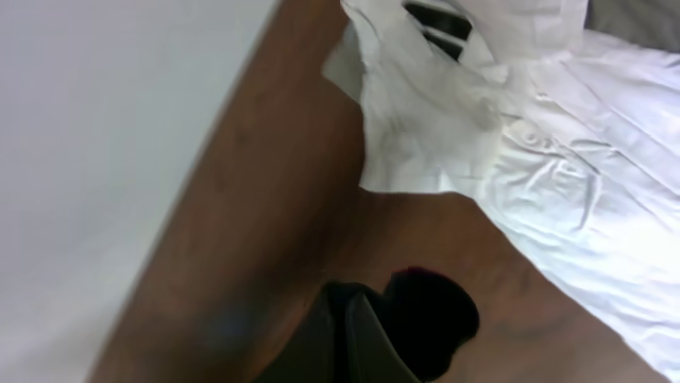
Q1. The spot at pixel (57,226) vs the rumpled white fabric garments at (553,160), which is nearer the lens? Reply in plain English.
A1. It looks like the rumpled white fabric garments at (553,160) is nearer.

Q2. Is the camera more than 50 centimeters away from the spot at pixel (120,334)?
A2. Yes

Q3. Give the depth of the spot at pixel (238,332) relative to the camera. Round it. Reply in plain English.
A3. Somewhere near 56 centimeters.

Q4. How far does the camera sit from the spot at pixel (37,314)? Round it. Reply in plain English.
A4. I'd estimate 63 centimeters.

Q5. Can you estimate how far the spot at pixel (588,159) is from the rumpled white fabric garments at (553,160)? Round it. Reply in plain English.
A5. Roughly 3 centimeters.

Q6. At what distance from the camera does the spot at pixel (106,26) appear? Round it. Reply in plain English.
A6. Its depth is about 43 centimeters.

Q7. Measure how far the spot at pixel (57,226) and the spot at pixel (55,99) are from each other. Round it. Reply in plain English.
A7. The distance is about 22 centimeters.

